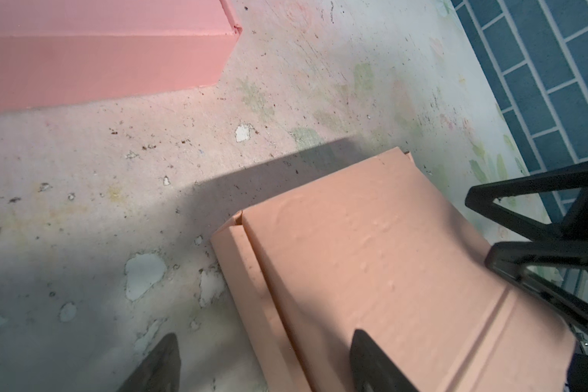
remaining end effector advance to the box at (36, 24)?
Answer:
5.0 centimeters more.
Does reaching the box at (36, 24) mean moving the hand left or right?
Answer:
That's left.
